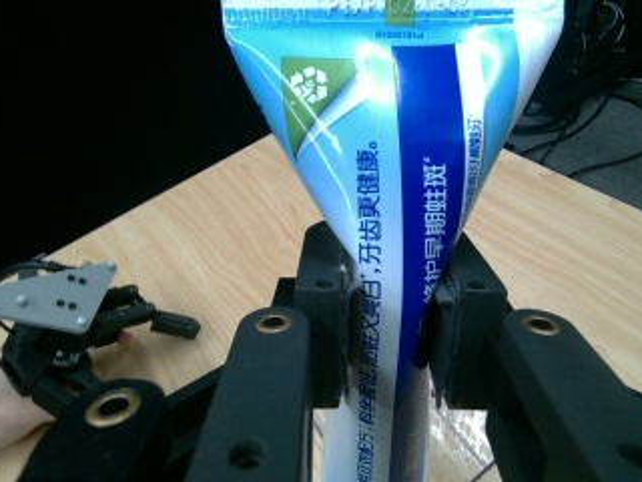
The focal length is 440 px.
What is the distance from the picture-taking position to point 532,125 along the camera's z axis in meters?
1.522

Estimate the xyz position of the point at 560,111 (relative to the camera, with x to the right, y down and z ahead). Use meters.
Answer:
(0.855, -0.462, 1.501)

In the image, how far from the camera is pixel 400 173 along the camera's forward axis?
0.075 meters

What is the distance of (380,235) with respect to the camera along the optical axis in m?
0.079

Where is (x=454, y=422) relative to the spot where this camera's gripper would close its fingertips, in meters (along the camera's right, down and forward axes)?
(0.080, 0.124, 0.195)

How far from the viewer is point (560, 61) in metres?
1.417

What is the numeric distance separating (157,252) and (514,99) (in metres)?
0.480

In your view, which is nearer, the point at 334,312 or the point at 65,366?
the point at 334,312

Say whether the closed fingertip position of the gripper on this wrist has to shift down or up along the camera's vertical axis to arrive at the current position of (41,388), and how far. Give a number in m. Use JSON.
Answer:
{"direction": "down", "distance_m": 0.092}

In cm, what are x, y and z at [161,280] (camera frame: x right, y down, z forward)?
(-16.7, 4.1, 47.0)

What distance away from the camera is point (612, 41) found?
146.2cm

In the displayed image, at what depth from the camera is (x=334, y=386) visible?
3.18 inches

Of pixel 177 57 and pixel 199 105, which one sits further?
pixel 199 105

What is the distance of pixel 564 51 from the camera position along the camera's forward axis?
4.595ft

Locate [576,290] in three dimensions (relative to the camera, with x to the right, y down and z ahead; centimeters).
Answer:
(21.7, 4.2, 35.7)

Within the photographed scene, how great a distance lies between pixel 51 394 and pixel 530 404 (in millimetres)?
331

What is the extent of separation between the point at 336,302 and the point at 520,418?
0.034 m

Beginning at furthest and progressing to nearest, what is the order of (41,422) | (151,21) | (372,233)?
(151,21)
(41,422)
(372,233)

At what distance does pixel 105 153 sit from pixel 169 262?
0.458 m

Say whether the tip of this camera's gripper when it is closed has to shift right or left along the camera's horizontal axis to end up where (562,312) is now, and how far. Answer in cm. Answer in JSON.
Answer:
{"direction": "right", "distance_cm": 18.3}

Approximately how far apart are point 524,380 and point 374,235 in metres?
0.034

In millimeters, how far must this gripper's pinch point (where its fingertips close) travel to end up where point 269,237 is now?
373

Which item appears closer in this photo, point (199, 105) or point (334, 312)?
point (334, 312)

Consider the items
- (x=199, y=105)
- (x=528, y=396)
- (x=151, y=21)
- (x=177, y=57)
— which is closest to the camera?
(x=528, y=396)

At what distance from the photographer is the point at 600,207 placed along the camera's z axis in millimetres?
412

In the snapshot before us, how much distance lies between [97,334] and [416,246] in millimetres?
340

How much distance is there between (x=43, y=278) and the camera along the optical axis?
29.2cm
